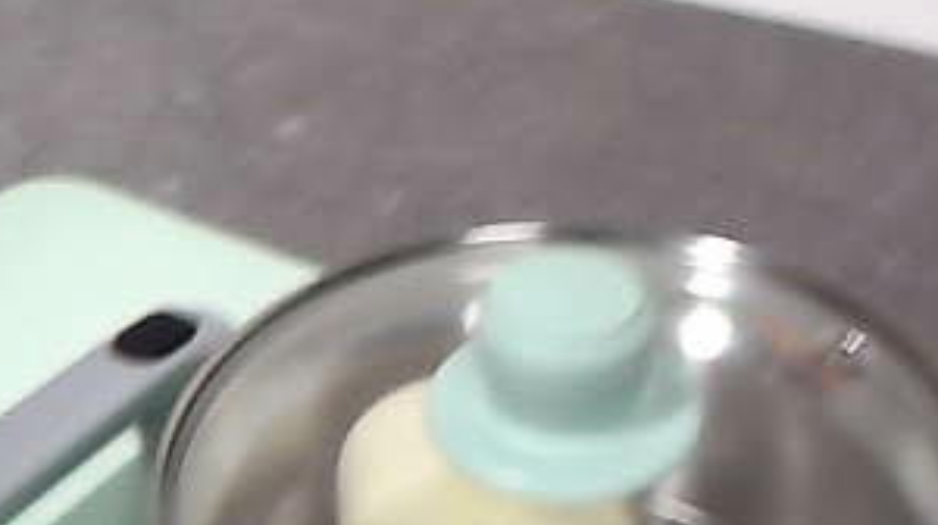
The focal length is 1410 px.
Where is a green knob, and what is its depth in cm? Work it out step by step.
Location: (567, 401)
Endpoints: (440, 440), (665, 332)
Apparent size = sqrt((665 - 440)^2 + (440 - 332)^2) = 250 px
Physical size: about 4.3 cm
Distance from the camera = focal length * physical size / apparent size = 1410 * 4.3 / 250 = 24.3 cm
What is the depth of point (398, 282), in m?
0.312
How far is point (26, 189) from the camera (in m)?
0.472
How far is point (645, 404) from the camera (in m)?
0.246
